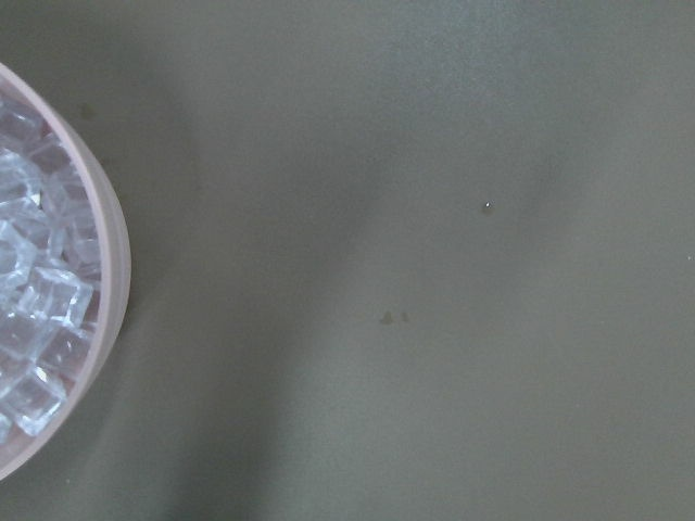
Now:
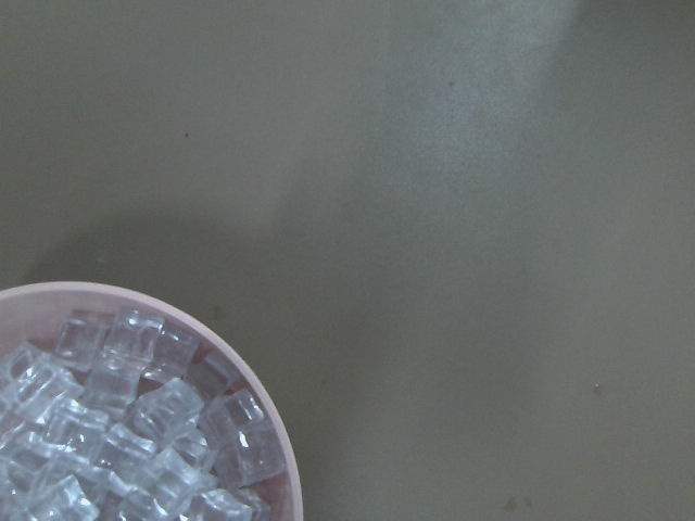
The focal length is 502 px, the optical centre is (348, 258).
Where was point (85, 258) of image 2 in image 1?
out of view
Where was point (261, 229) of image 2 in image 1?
[133, 22]
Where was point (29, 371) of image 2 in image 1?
out of view
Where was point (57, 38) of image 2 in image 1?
out of view
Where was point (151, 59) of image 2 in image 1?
out of view
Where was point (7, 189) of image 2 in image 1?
out of view
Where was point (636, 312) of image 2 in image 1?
[538, 128]
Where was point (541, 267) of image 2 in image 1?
[438, 76]
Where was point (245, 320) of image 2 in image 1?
[116, 121]
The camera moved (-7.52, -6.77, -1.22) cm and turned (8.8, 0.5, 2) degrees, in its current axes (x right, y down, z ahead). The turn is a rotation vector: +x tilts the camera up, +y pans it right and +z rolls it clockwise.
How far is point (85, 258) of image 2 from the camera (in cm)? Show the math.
In image 1: out of view, so can't triangulate
Estimated depth ~ 31.1 cm
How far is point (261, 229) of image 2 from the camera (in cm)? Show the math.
In image 1: (133, 22)
Lens distortion: small
Without the rotation = (133, 22) rotated by (-8.8, -0.5, -2) degrees = (134, 117)
Disparity in x = 134 - 261 = -127 px
Pixels from centre = 134 - 348 = -214 px
Depth = (focal length * move right - pixels from centre * move ahead) / disparity = (502 * (-7.52) - (-214) * (-1.22)) / (-127) = (-3775.04 - 261.08) / (-127) = -4036.12 / (-127) = 31.8 cm
